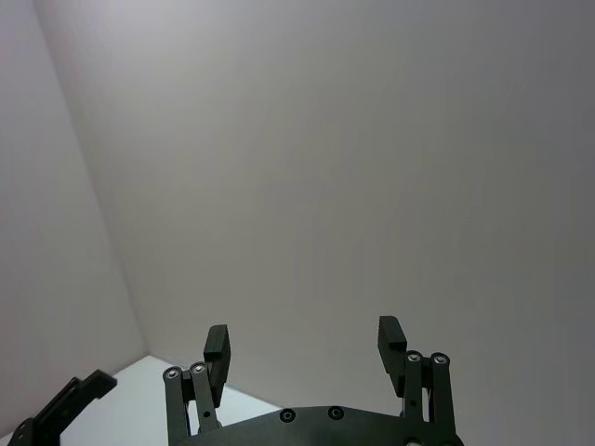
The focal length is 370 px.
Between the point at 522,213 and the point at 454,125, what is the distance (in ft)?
0.302

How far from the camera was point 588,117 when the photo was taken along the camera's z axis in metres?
0.255

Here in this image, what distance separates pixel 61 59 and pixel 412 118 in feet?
2.647

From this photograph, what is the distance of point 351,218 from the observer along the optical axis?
1.364 feet

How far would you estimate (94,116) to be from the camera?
76.7 centimetres

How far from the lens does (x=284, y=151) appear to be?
456 millimetres

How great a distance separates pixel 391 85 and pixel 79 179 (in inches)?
30.91

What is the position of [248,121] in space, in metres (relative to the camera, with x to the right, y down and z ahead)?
(-0.061, -0.134, 0.481)

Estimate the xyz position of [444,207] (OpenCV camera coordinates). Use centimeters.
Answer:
(14.0, -1.5, 34.0)

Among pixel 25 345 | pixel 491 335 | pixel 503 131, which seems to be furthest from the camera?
pixel 25 345

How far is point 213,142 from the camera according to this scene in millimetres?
540

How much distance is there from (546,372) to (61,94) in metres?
1.011

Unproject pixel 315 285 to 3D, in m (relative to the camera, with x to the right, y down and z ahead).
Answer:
(0.027, 0.083, 0.485)

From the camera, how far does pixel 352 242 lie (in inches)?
16.73

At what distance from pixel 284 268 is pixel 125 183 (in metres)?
0.448

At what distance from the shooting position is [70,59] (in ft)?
2.502

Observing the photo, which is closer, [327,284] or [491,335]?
[491,335]

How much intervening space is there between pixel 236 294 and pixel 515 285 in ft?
1.378

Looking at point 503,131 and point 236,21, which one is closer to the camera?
point 503,131

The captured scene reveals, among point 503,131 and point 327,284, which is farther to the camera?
point 327,284

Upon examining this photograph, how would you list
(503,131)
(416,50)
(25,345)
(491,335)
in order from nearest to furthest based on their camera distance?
1. (503,131)
2. (416,50)
3. (491,335)
4. (25,345)

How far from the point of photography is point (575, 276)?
0.940 feet

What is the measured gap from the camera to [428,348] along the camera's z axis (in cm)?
39.8
